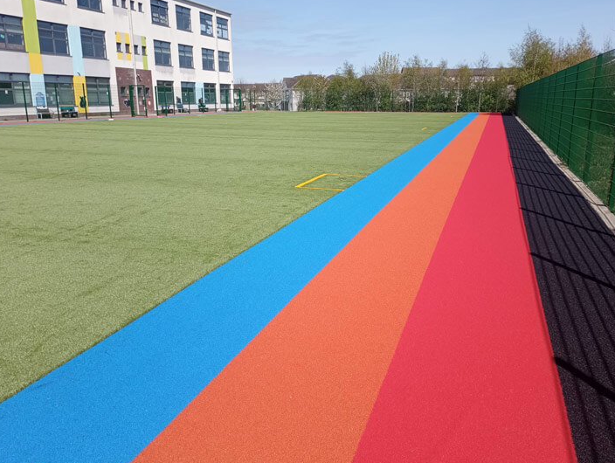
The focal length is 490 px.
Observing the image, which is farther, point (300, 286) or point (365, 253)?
point (365, 253)

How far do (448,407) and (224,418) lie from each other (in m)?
1.34

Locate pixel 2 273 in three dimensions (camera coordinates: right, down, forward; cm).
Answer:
(-316, 44, 509)

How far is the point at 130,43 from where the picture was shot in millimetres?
41139

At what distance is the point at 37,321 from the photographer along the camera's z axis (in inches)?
160

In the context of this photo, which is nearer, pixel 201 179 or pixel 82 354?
pixel 82 354

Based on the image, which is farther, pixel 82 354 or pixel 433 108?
pixel 433 108

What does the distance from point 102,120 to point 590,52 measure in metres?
36.6

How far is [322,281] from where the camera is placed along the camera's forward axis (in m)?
4.92

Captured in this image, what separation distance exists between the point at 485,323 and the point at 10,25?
3711 centimetres

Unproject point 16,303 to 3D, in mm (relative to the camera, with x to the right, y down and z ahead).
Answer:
(-2593, 640, 4382)

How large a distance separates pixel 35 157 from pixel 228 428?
13.8 m

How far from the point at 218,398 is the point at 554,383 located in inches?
85.7

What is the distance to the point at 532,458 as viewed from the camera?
2568 millimetres

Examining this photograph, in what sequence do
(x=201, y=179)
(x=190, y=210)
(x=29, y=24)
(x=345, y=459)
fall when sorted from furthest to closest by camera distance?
1. (x=29, y=24)
2. (x=201, y=179)
3. (x=190, y=210)
4. (x=345, y=459)

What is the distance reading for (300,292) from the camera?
15.3ft

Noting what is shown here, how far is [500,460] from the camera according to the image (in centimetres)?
256

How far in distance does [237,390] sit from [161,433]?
546mm

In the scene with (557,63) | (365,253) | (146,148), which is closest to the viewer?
(365,253)

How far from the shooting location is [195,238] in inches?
246

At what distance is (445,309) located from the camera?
432 cm

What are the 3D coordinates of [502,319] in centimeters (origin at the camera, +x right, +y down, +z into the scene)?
(164, 74, 413)

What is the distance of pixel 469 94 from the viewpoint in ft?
163
